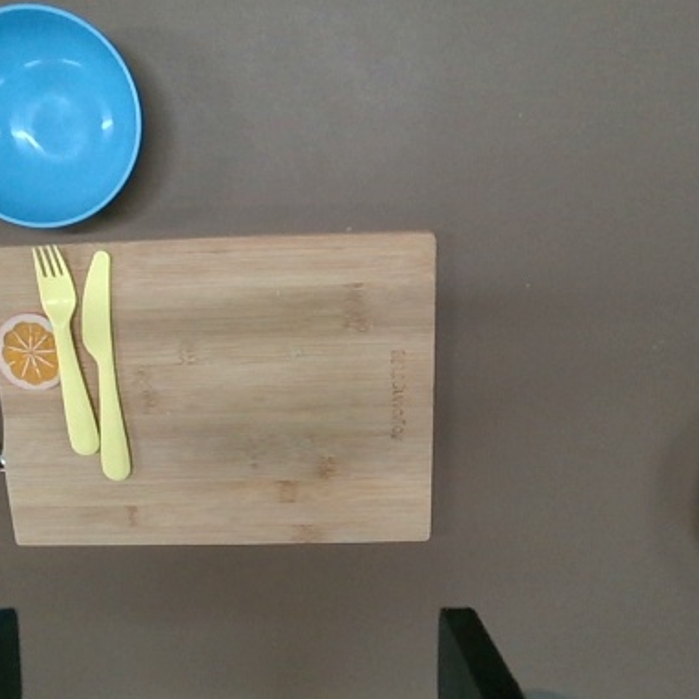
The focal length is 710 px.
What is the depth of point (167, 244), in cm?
50.6
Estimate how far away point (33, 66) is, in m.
0.476
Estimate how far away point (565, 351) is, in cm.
52.5
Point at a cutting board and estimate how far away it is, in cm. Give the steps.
Location: (217, 389)
Edges: (205, 239), (210, 544)
Size in pixels = √((210 - 205)² + (544 - 239)²) = 305 px
Physical size ≈ 23.8 cm
Depth = focal length × physical size / size in pixels = 710 × 23.8 / 305 = 55.4 cm
